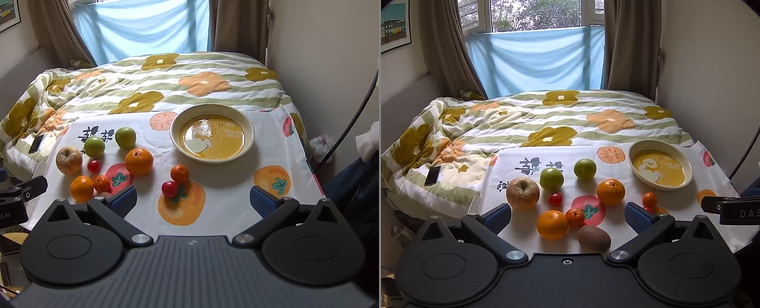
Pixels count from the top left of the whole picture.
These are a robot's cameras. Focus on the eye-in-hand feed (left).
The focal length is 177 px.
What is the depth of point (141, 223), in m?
0.296
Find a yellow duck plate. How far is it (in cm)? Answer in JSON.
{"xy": [212, 133], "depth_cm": 43.6}
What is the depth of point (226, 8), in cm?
108.0
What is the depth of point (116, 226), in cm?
6.3
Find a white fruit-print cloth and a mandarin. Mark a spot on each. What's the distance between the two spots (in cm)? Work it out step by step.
White fruit-print cloth: pixel (225, 180), depth ≈ 35.4 cm
Mandarin: pixel (179, 173), depth ≈ 33.8 cm
Difference across the image ≈ 9.4 cm
Depth difference = 35.4 − 33.8 = 1.6 cm
Distance = √(difference across the image² + depth difference²) = √(9.4² + 1.6²) = 9.5 cm
